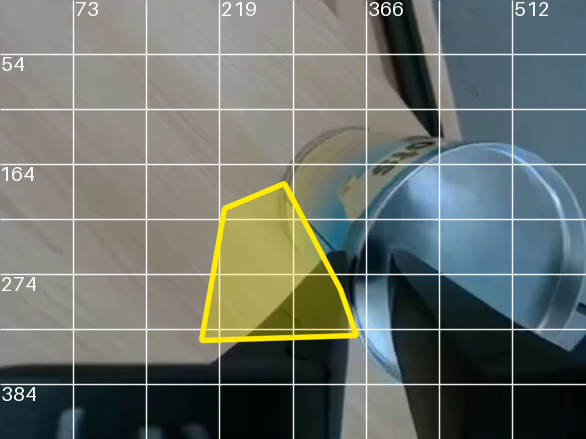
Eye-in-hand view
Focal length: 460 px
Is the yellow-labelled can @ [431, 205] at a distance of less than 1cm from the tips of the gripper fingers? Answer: No
